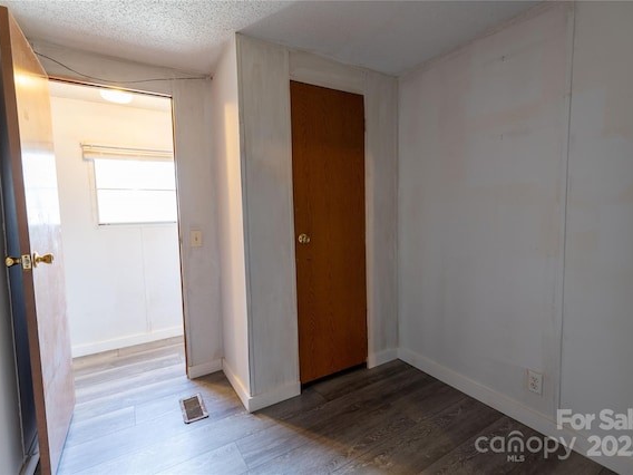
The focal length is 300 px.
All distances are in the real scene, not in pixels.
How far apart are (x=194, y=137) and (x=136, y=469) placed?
2.06 meters

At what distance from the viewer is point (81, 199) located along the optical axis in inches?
107

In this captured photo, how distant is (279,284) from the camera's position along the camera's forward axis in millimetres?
1968

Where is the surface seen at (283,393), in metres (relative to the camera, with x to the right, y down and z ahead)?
(-0.22, 1.03, 2.01)

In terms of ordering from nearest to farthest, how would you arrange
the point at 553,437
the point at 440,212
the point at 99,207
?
the point at 553,437
the point at 440,212
the point at 99,207

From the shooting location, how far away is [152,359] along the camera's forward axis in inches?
104

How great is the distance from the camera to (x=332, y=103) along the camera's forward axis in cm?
211

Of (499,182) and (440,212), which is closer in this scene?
(499,182)

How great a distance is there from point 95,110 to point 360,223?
2587 mm

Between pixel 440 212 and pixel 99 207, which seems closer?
pixel 440 212

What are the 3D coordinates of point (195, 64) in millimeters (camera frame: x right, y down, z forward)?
(-848, -1215, 2122)

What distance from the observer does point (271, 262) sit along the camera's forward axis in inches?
76.2

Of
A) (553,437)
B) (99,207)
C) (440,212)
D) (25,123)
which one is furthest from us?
(99,207)

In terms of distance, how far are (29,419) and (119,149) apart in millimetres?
2192

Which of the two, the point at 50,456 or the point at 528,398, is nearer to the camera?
the point at 50,456

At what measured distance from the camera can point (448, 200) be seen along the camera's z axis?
2.08 metres

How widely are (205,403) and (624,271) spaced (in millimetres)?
2396

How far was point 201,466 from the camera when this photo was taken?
150 cm

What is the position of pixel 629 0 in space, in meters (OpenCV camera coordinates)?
(1.32, -1.00, 1.28)

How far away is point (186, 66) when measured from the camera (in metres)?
2.15

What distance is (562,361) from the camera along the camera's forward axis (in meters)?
1.57

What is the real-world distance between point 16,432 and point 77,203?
1919 millimetres

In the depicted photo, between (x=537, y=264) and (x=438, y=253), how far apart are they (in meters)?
0.62
